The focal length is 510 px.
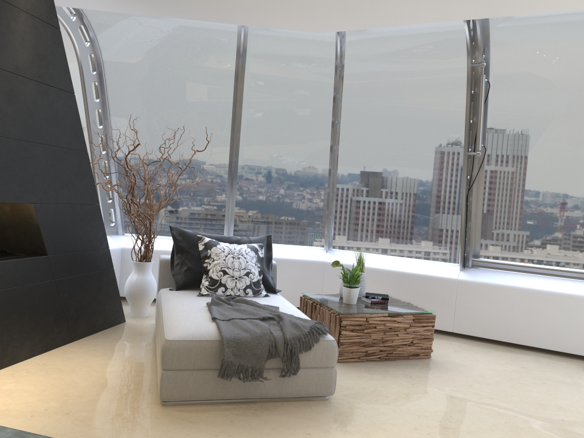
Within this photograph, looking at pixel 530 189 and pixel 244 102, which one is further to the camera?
pixel 244 102

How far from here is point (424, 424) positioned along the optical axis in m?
3.15

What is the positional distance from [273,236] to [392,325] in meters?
2.52

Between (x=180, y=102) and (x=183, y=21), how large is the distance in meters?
0.91

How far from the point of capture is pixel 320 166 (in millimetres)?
6258

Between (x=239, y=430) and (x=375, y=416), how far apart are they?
897mm

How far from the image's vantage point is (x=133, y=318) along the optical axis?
5.16 m

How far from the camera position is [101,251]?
4.52 m

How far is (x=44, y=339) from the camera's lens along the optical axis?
3902 millimetres

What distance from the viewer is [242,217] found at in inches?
252

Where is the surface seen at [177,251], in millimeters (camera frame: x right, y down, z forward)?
(-1063, 303, 4676)

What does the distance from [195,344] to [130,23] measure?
3.83 m

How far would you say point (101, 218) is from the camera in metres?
4.48

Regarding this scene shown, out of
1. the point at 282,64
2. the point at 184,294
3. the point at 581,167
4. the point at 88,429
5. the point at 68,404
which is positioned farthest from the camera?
the point at 282,64

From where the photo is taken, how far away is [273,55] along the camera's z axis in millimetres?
5717

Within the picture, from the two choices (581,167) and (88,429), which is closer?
(88,429)

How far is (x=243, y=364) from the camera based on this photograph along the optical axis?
3145 mm

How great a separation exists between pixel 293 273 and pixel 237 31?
2.81m

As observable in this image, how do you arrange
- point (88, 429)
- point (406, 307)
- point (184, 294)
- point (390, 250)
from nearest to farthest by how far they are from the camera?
point (88, 429)
point (184, 294)
point (406, 307)
point (390, 250)

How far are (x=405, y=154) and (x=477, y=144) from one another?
885mm

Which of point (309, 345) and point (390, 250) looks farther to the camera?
point (390, 250)

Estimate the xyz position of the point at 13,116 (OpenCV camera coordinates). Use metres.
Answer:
(-1.89, -0.70, 3.43)

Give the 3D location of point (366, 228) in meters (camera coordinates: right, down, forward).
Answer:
(0.93, 0.12, 6.29)
